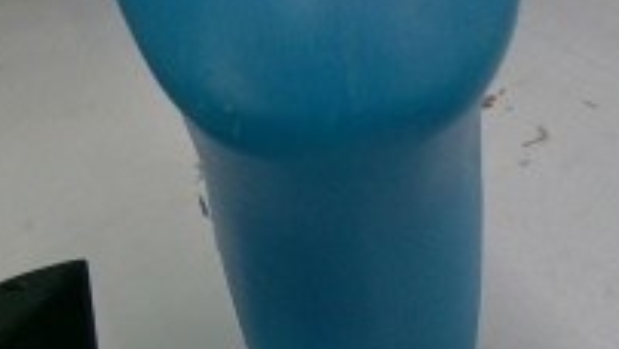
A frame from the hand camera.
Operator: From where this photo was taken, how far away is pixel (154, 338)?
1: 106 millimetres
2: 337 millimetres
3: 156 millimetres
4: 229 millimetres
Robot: 4
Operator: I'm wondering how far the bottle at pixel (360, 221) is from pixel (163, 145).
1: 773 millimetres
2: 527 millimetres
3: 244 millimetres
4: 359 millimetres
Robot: 3
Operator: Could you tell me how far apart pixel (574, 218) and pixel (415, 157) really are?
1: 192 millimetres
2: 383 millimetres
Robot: 1
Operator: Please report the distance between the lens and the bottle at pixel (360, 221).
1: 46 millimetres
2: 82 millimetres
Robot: 2
